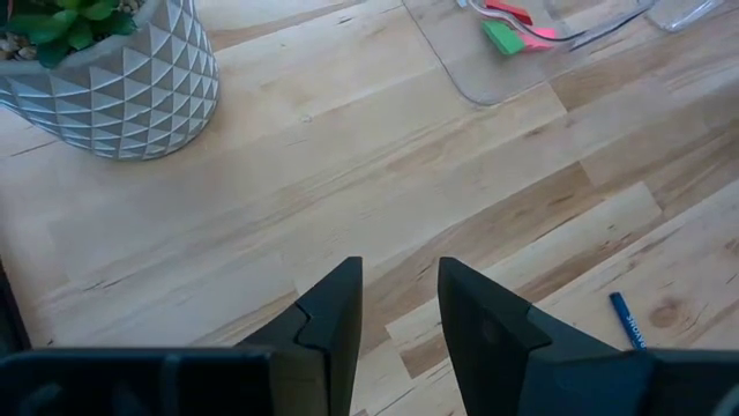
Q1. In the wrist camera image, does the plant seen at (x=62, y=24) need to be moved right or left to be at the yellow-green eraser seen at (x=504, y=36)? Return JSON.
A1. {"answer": "right"}

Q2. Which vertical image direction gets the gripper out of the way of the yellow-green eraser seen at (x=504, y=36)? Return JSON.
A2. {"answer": "down"}

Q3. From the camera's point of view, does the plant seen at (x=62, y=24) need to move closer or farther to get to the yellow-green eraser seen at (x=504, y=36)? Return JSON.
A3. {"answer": "farther"}

